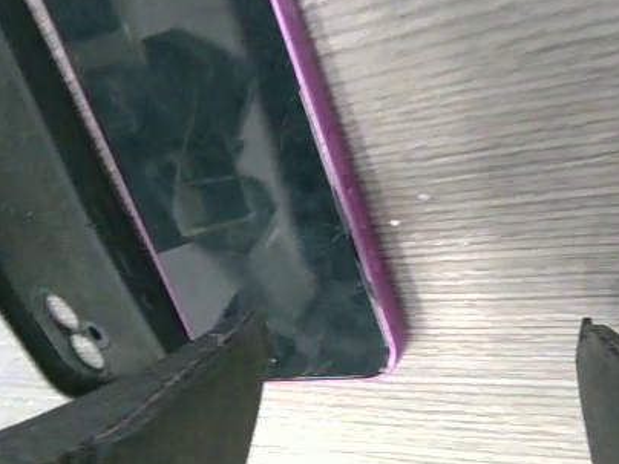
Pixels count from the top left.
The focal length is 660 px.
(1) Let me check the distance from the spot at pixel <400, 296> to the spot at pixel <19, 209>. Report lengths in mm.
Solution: roughly 140 mm
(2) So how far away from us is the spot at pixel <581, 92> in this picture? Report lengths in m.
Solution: roughly 0.13 m
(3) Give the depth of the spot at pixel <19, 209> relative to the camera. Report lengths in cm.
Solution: roughly 24 cm
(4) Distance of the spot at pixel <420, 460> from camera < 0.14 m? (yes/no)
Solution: no
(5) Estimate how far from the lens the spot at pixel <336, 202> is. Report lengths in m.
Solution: roughly 0.17 m
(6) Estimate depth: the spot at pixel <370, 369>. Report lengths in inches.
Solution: roughly 7 in
